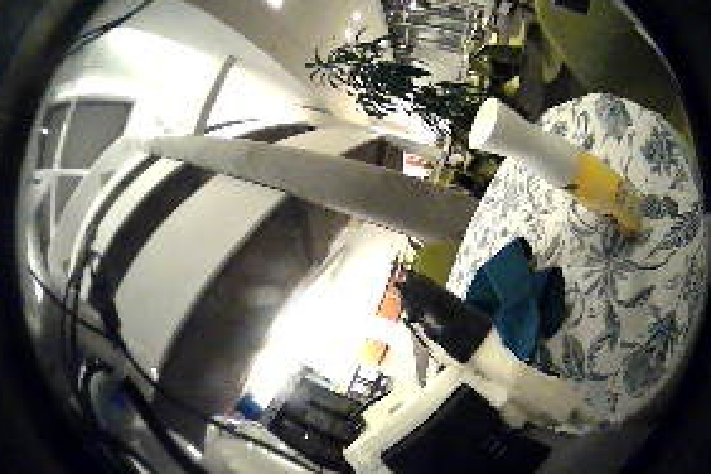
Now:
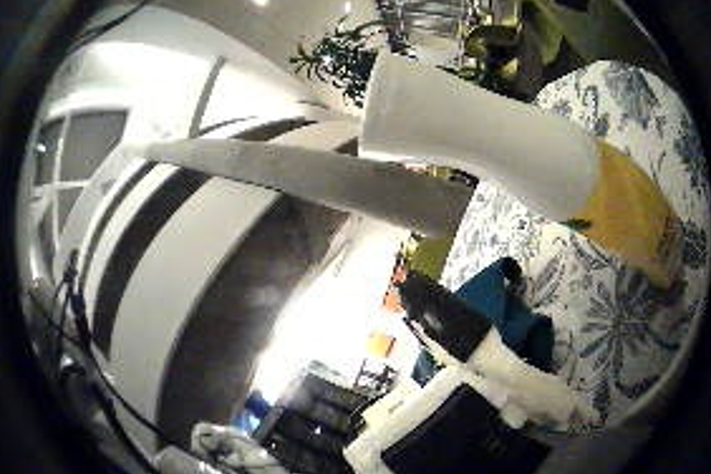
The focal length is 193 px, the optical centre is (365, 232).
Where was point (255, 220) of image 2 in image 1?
[259, 220]
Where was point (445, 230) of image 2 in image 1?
[446, 235]
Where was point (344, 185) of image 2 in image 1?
[350, 189]
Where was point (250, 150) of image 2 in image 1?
[258, 150]
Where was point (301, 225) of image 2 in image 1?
[304, 227]
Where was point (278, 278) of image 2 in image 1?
[279, 278]
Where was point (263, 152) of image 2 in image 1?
[270, 153]
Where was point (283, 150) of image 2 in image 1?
[290, 151]
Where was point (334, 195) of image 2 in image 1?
[339, 198]
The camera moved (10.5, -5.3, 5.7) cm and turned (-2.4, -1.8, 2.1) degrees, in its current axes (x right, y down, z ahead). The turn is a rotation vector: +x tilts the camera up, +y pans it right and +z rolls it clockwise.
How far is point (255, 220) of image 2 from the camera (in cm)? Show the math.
Match in image 1: (259, 220)
Lens distortion: too large to triangulate
Depth ≈ 186.4 cm
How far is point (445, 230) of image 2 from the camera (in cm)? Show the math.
Match in image 1: (446, 235)
Lens distortion: small
With the camera's turn undone = (446, 235) rotated by (2.4, 1.8, -2.1) degrees = (453, 224)
Shift in x = 453 - 445 = 8 px, too small to triangulate
Depth ≈ 172.2 cm
